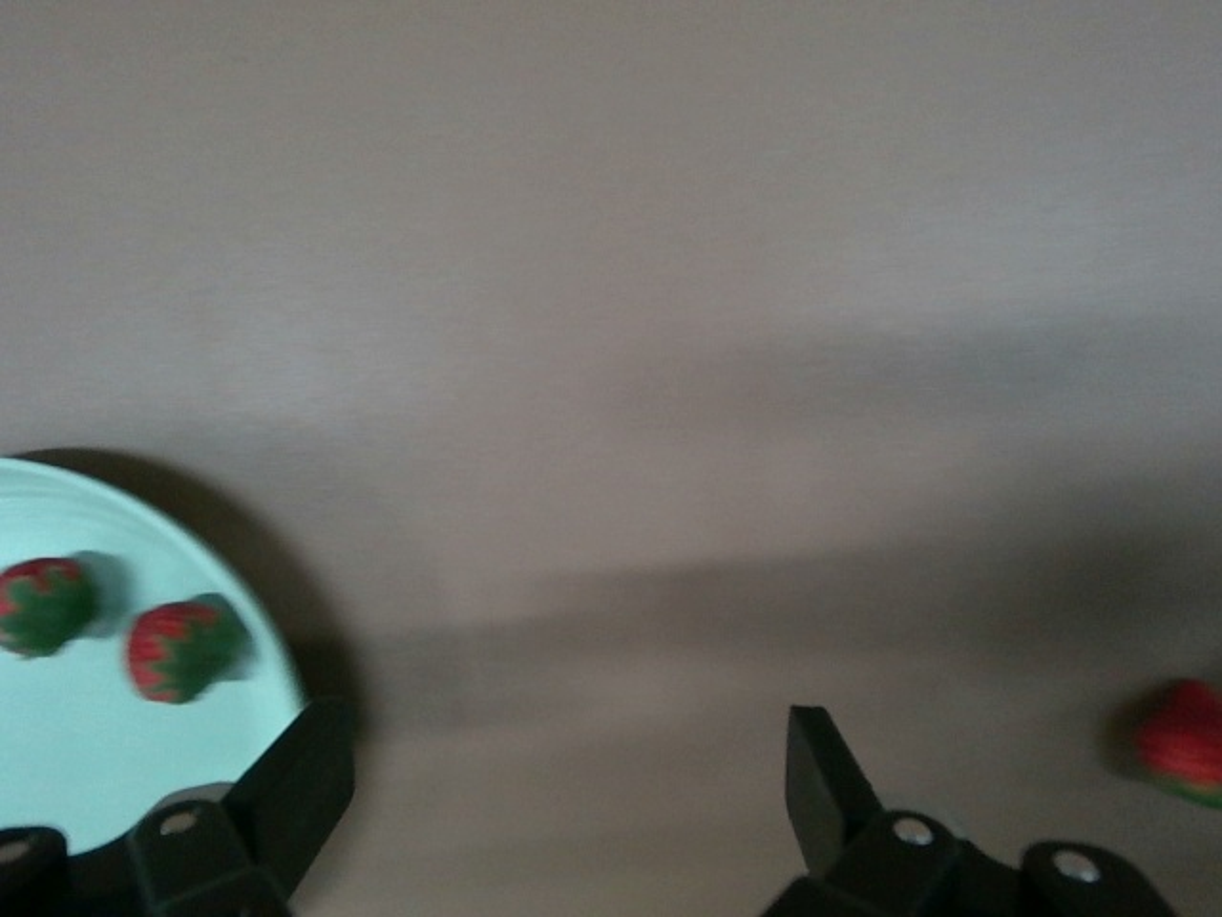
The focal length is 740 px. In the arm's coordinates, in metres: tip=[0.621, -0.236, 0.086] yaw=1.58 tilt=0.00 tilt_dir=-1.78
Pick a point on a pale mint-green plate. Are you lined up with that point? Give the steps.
Pale mint-green plate: pixel (96, 753)
Going straight down, the gripper lands at: (588, 625)
Error right in the picture ≈ -0.174 m
Error up in the picture ≈ -0.043 m
Picture right, in the arm's axes = (cos(yaw), sin(yaw)) = (cos(1.58), sin(1.58)) = (-0.009, 1.000)
Picture up, in the arm's axes = (-sin(yaw), cos(yaw)) = (-1.000, -0.009)
Move = error right * picture right + error up * picture up = -0.174 * (-0.009, 1.000) + (-0.043) * (-1.000, -0.009) = (0.045, -0.174) m
New position = tip + move = (0.621, -0.236) + (0.045, -0.174) = (0.666, -0.410) m
Distance to move = sqrt(0.045^2 + (-0.174)^2) = 0.180 m
Lined up (within 0.02 m)? 0.180 >= 0.02, so no
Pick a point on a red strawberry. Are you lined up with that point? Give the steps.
Red strawberry: pixel (184, 644)
Going straight down, the gripper lands at: (588, 625)
Error right in the picture ≈ -0.124 m
Error up in the picture ≈ 0.004 m
Picture right, in the arm's axes = (cos(yaw), sin(yaw)) = (cos(1.58), sin(1.58)) = (-0.009, 1.000)
Picture up, in the arm's axes = (-sin(yaw), cos(yaw)) = (-1.000, -0.009)
Move = error right * picture right + error up * picture up = -0.124 * (-0.009, 1.000) + 0.004 * (-1.000, -0.009) = (-0.003, -0.124) m
New position = tip + move = (0.621, -0.236) + (-0.003, -0.124) = (0.618, -0.360) m
Distance to move = sqrt((-0.003)^2 + (-0.124)^2) = 0.124 m
Lined up (within 0.02 m)? 0.124 >= 0.02, so no
